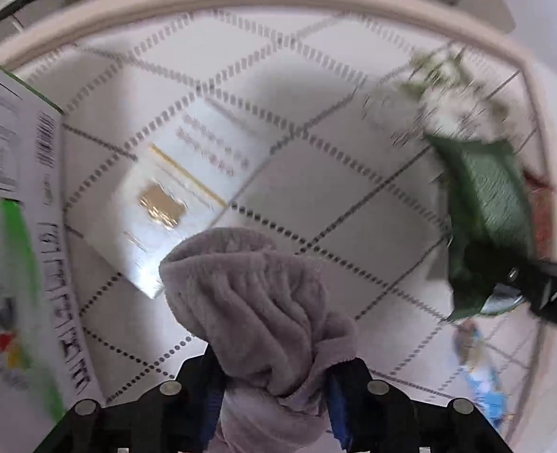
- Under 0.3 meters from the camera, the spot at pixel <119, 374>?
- yes
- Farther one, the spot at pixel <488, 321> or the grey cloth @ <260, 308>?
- Looks like the spot at pixel <488, 321>.
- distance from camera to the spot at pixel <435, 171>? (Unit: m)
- The spot at pixel <435, 171> sits about 0.184 meters away.
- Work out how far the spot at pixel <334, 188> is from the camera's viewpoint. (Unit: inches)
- I'd estimate 6.8 inches.
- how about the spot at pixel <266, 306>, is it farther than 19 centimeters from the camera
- no
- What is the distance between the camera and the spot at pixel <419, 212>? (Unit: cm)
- Approximately 18.2 centimeters.
